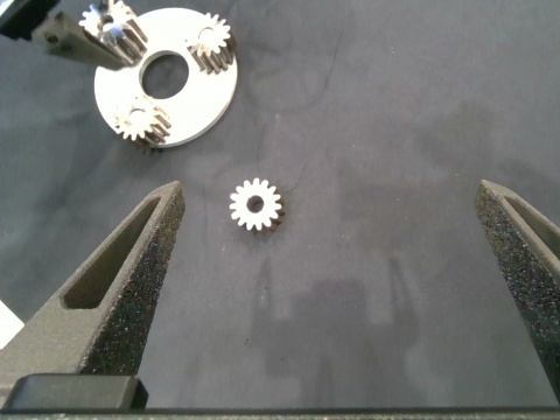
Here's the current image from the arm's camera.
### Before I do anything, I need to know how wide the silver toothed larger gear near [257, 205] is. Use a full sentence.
In reality, the silver toothed larger gear near [257, 205] is 4.1 cm wide.

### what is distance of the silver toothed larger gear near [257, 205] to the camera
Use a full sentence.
The silver toothed larger gear near [257, 205] is at a depth of 31.3 cm.

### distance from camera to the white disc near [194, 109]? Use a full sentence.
The white disc near [194, 109] lies at roughly 34.4 cm from the camera.

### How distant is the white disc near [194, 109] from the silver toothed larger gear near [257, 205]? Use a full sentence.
The Euclidean distance from the silver toothed larger gear near [257, 205] to the white disc near [194, 109] measures 11.1 cm.

